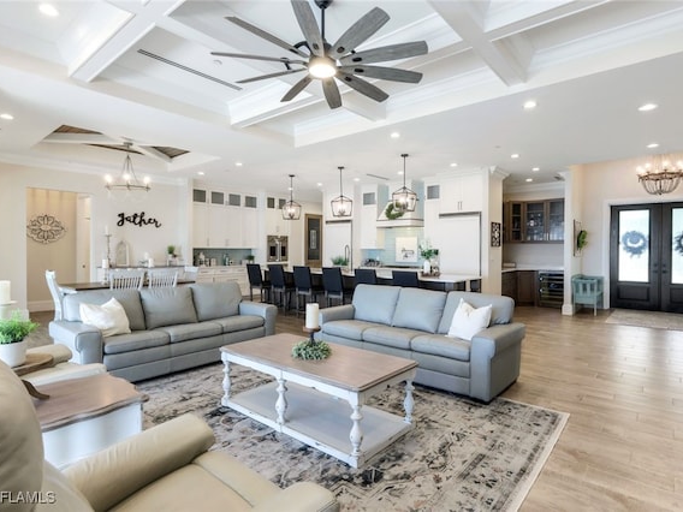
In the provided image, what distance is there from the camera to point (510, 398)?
11.3 ft

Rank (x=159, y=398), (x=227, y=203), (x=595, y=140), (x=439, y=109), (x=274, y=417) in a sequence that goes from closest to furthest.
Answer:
1. (x=274, y=417)
2. (x=159, y=398)
3. (x=439, y=109)
4. (x=595, y=140)
5. (x=227, y=203)

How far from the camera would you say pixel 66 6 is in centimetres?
313

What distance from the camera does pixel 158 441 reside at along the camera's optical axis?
1.61 meters

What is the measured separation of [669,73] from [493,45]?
164 cm

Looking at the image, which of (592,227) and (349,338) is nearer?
(349,338)

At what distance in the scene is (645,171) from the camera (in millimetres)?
7382

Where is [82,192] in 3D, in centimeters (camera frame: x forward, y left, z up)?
(773, 501, 122)

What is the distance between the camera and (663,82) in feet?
11.1

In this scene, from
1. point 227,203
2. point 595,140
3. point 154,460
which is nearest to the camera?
point 154,460

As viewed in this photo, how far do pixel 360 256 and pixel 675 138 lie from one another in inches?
253

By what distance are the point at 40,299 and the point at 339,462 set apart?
879 centimetres

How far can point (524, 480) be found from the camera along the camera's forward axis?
2250mm

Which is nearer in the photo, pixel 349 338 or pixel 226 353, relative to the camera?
pixel 226 353

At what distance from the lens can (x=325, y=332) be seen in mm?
4574

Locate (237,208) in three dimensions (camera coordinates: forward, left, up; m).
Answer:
(10.26, 2.70, 1.24)

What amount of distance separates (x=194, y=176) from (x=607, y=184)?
9067mm

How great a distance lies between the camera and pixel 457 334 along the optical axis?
3.74 m

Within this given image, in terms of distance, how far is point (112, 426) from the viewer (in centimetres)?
214

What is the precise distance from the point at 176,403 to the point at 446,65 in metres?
4.02

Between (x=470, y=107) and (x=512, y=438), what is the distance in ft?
10.5

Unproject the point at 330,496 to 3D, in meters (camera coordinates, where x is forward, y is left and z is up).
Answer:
(1.26, 0.04, -0.78)
